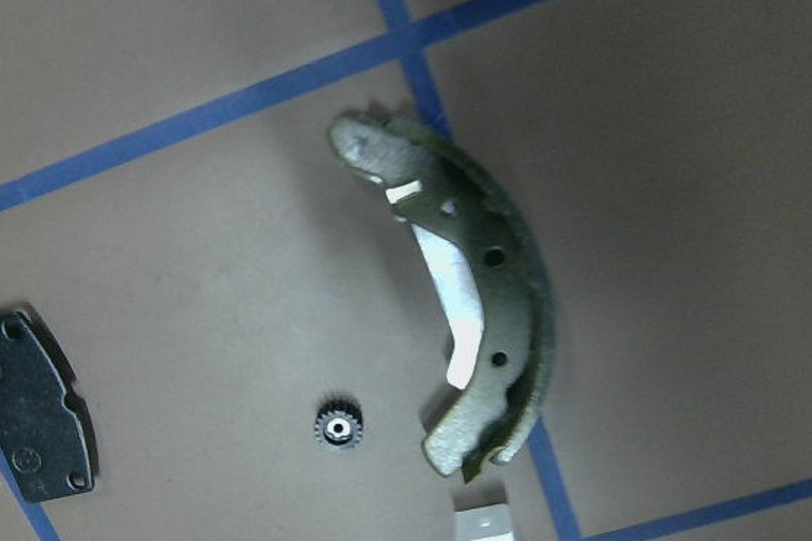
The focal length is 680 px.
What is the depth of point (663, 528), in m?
0.316
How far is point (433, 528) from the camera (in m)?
0.323
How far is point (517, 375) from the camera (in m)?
0.277
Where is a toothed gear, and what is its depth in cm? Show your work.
Pixel: (338, 426)
Edges: (338, 401), (338, 449)
Apparent size = 449 - 401 = 48 px
Real size ≈ 2.2 cm
Depth = focal length · real size / apparent size = 680 · 2.2 / 48 = 31.2 cm
